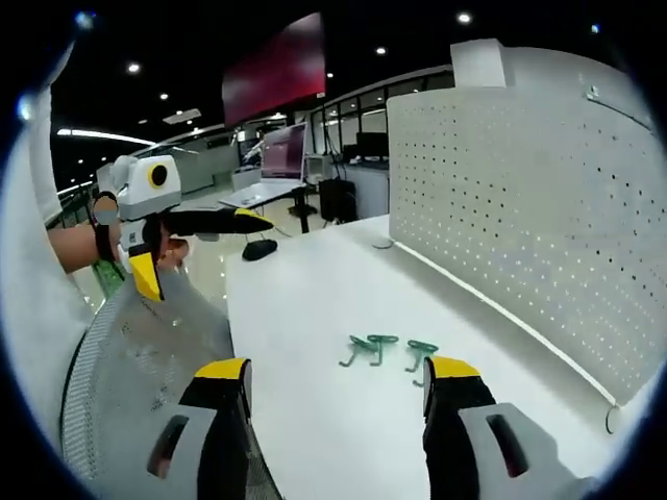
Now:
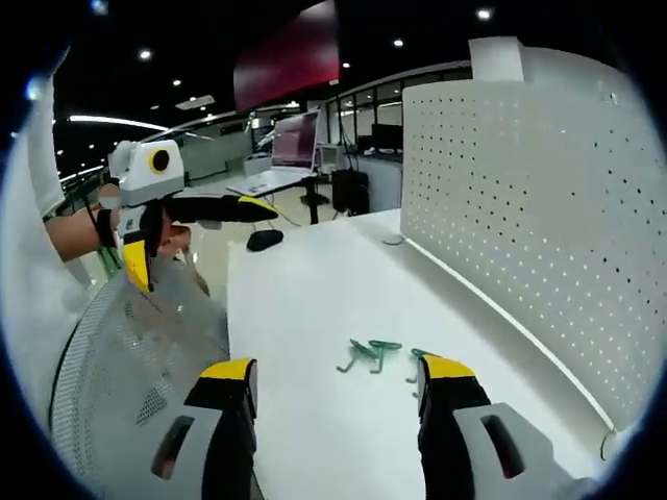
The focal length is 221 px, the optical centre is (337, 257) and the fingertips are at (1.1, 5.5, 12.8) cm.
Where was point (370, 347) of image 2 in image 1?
[368, 342]
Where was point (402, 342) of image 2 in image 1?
[399, 335]
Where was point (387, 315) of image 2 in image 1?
[381, 312]
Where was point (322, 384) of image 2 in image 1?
[322, 380]
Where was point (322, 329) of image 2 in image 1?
[321, 329]
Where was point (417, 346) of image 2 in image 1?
[413, 338]
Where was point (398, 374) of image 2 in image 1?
[397, 365]
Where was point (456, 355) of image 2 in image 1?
[451, 345]
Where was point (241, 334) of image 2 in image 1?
[243, 341]
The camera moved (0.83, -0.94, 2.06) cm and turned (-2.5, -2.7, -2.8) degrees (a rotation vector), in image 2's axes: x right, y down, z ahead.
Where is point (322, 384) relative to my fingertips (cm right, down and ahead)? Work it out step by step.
Same point in image 1: (322, 380)
Lens distortion: too large to triangulate
Estimated depth ≈ 23.2 cm
Right of the camera ≈ -1.7 cm
Down from the camera ≈ 15.2 cm
Offset = (right, down, depth) − fingertips = (-1.7, 15.2, 23.2) − (1.1, 5.5, 12.8) = (-2.8, 9.7, 10.4) cm
Is that point where the fingertips would close? no
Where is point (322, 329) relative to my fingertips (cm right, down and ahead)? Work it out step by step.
Same point in image 1: (321, 329)
Lens distortion: too large to triangulate
Estimated depth ≈ 31.0 cm
Right of the camera ≈ -2.1 cm
Down from the camera ≈ 10.5 cm
Offset = (right, down, depth) − fingertips = (-2.1, 10.5, 31.0) − (1.1, 5.5, 12.8) = (-3.2, 5.0, 18.2) cm
Is that point where the fingertips would close? no
